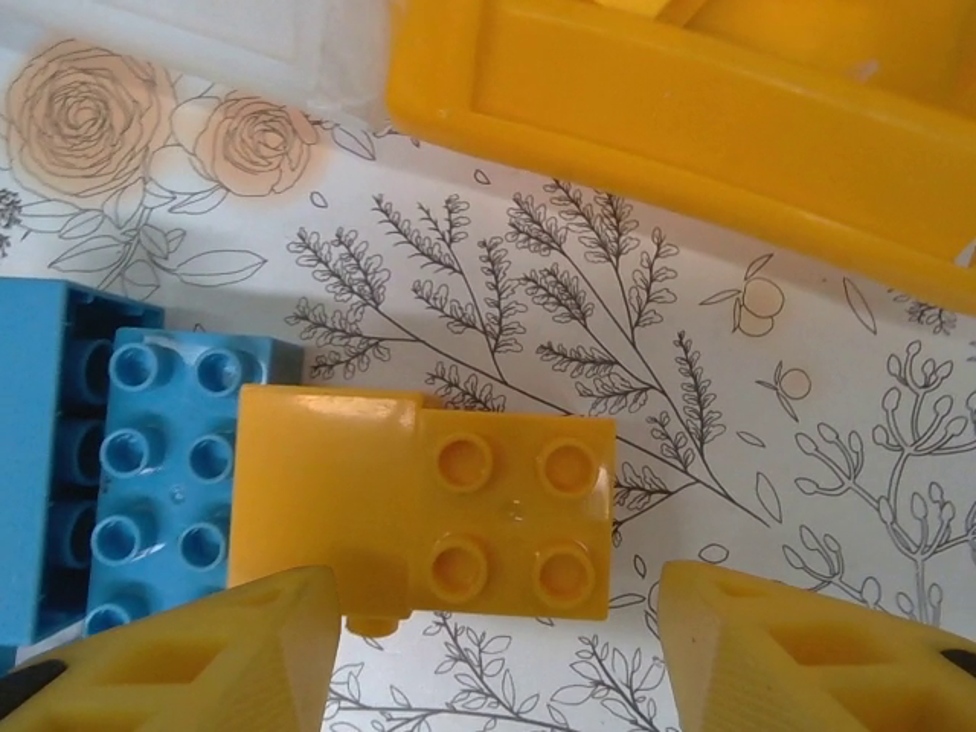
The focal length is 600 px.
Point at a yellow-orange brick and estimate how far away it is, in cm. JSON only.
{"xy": [420, 511], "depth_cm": 9.4}
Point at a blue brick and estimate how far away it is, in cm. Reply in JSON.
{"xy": [160, 473], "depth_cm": 11.2}
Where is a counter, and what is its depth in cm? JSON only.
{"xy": [732, 397], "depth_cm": 13.2}
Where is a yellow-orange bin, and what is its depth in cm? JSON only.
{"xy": [671, 113], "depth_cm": 9.5}
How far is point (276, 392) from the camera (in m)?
0.102
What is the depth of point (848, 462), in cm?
13.0
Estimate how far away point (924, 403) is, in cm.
13.1
